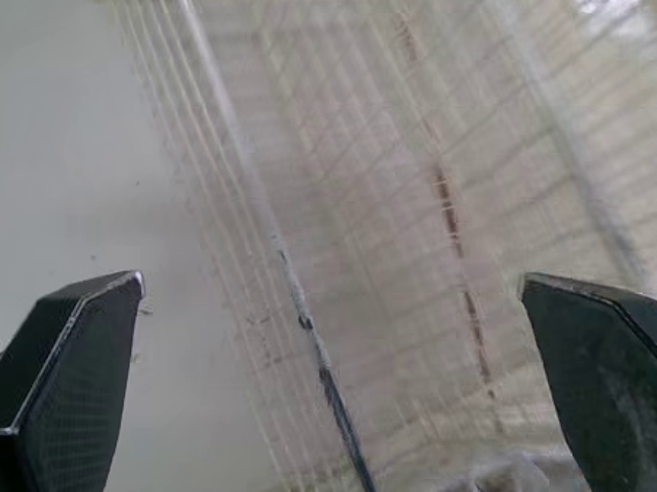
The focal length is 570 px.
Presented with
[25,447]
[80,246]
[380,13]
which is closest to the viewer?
[25,447]

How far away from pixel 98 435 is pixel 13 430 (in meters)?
0.021

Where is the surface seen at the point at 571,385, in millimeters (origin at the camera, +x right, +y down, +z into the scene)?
(36, 21, 86)

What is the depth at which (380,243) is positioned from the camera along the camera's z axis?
24.0 cm

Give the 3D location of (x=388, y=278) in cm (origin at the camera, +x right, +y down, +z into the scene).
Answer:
(2.4, 1.4, 23.5)

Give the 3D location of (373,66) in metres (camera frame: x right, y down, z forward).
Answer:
(0.021, -0.085, 0.273)

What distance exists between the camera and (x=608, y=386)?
3.03 inches

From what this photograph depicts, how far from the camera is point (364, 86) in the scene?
10.50 inches

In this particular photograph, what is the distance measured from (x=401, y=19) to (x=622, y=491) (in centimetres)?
26.0

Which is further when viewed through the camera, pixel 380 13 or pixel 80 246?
pixel 380 13

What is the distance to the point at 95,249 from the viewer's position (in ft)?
0.652

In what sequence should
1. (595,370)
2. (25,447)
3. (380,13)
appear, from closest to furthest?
(25,447), (595,370), (380,13)

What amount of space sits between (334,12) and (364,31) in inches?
0.68

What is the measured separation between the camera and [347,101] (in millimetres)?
260

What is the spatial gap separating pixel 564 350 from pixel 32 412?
0.075 metres

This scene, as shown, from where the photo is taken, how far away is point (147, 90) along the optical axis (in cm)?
22.9

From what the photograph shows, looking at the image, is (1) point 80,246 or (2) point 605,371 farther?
(1) point 80,246

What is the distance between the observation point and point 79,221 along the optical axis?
0.200 metres

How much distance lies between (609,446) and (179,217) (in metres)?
0.171

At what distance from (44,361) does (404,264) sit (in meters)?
0.188

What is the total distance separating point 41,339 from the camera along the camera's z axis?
0.067 meters

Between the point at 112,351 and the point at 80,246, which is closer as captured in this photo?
the point at 112,351

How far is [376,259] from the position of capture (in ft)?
0.775
